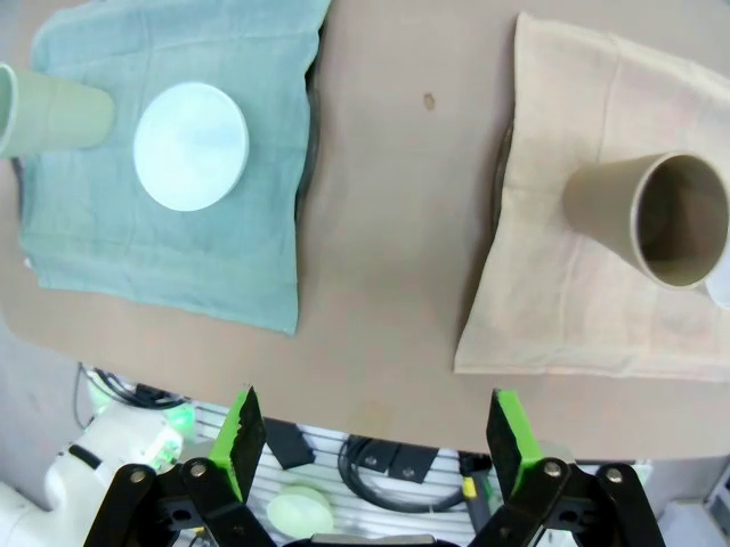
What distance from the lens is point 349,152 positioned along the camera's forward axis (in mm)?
369

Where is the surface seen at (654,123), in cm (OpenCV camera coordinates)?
(28.4, -15.6, 31.8)

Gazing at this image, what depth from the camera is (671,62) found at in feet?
0.984

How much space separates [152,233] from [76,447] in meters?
0.375

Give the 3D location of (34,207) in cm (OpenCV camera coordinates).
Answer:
(-43.1, -9.5, 40.8)

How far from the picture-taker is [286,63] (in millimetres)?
345

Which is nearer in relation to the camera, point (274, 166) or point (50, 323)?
point (274, 166)

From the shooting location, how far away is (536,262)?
365mm

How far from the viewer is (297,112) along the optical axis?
1.156ft

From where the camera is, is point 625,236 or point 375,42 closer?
point 625,236

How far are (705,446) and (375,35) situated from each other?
0.670 meters

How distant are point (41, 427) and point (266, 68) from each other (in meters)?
2.410

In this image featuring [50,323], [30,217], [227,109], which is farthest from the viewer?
[50,323]

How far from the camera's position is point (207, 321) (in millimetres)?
430

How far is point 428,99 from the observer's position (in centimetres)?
34.9

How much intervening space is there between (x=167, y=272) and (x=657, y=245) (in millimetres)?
467

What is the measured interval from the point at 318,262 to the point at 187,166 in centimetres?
15.4

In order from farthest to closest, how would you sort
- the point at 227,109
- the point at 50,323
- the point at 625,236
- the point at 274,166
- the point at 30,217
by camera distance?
the point at 50,323 → the point at 30,217 → the point at 274,166 → the point at 227,109 → the point at 625,236

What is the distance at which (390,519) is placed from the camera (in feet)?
2.175

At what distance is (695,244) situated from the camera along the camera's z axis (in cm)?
22.8

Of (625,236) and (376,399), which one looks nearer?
(625,236)

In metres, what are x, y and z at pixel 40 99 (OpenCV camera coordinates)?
(-0.271, -0.151, 0.241)

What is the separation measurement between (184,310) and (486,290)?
0.318 metres
